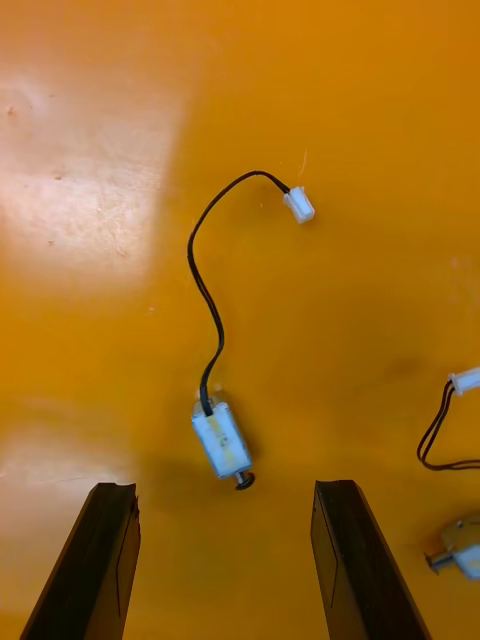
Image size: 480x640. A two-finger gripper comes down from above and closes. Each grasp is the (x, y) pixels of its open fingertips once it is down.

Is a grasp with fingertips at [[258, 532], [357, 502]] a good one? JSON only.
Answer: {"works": false, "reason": "misses"}

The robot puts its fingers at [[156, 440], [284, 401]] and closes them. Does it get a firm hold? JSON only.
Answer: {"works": true}

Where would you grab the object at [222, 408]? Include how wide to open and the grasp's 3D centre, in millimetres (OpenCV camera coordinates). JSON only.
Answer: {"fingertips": [[171, 449], [276, 405]], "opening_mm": 34, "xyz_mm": [-2, 35, 116]}

